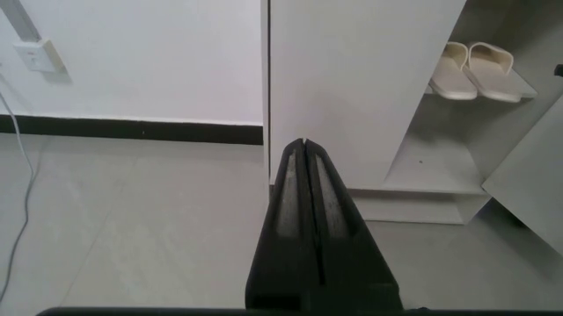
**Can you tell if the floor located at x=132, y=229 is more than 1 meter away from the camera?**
nope

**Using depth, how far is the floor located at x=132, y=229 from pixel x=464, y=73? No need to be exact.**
Looks like 0.79 meters.

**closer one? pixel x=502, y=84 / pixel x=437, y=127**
That would be pixel x=502, y=84.

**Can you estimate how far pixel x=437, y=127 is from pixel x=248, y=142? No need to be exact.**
Estimated: 0.51 meters.

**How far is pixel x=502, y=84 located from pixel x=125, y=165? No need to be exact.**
approx 0.89 meters

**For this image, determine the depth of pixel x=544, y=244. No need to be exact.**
About 0.69 meters.

